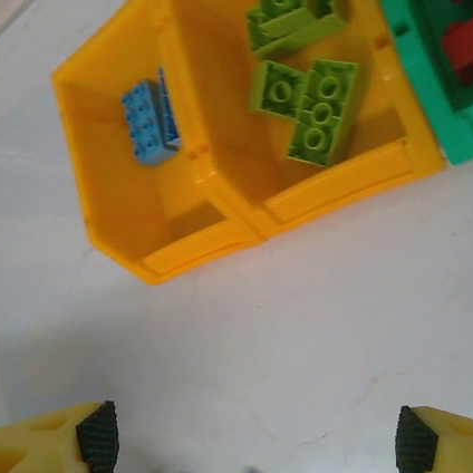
**Question:** Is the angled lime brick at <334, 89>'s center x pixel coordinate less than the light blue plastic brick at <140, 105>'s?
**Answer:** no

**Question:** Supposing the image were spun a quarter turn twice, would the angled lime brick at <334, 89> lie to the left or right of the light blue plastic brick at <140, 105>?
**Answer:** left

